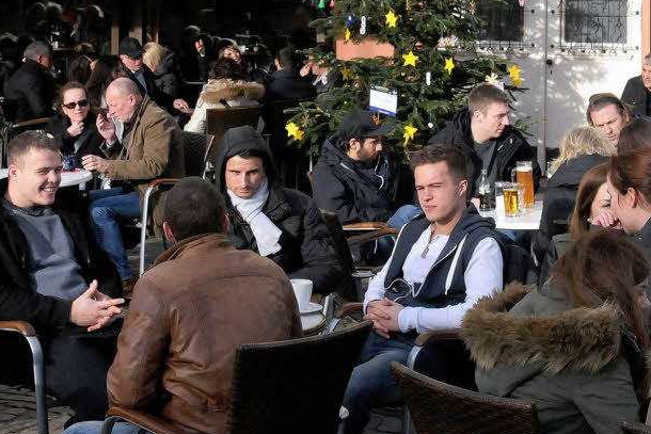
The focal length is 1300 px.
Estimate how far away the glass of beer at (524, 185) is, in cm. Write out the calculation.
Endpoints: (522, 161), (527, 208)
True size ~ 24.8 cm
Size in the image = sqrt((527 - 522)**2 + (208 - 161)**2) = 47 px
Depth = focal length * true size / size in the image = 1300 * 24.8 / 47 = 686.0 cm
